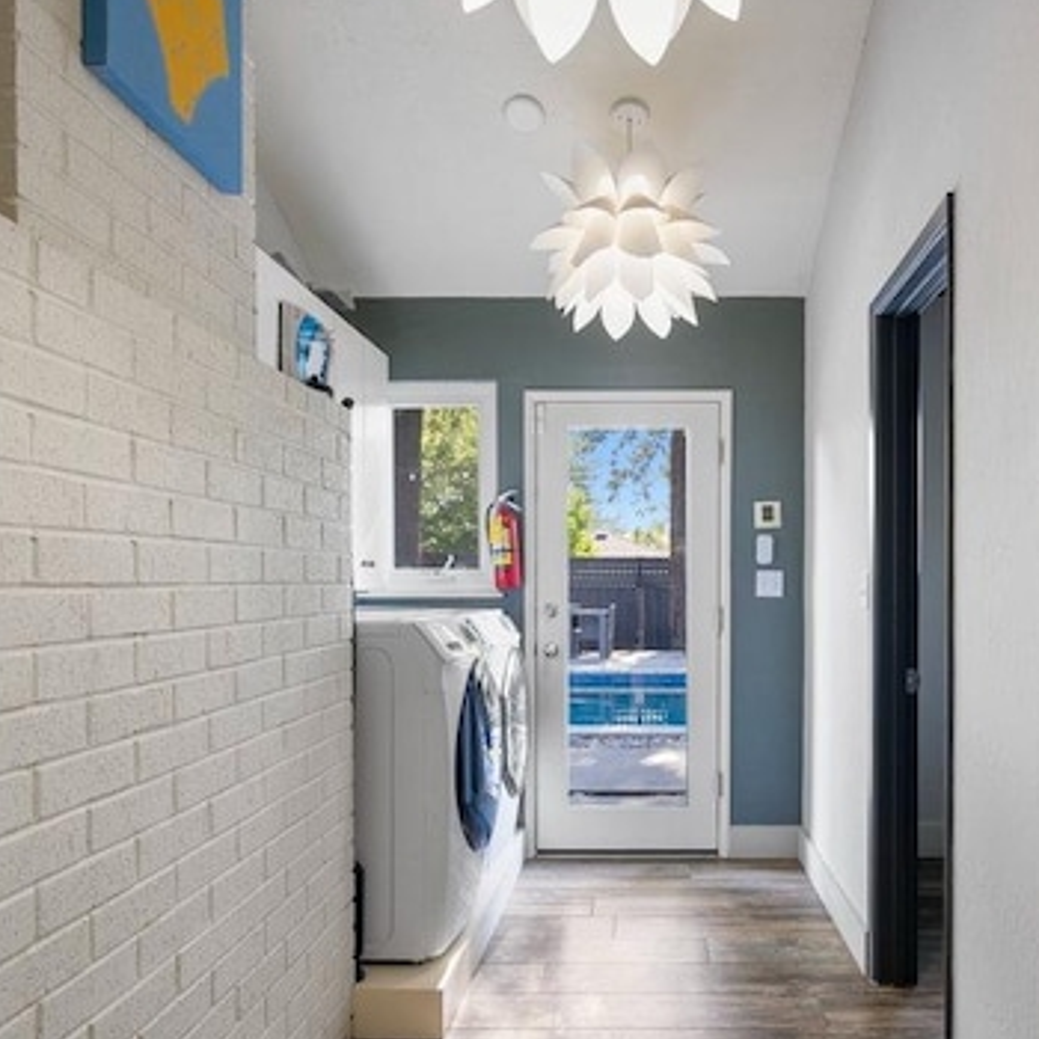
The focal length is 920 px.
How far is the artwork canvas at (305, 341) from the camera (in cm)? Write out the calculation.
Edge pixels: (281, 301), (333, 393)
Real size ≈ 29.0 cm
Size in the image = √((333 − 281)² + (393 − 301)²) = 106 px
Depth = focal length × real size / size in the image = 920 × 29.0 / 106 = 251.7 cm
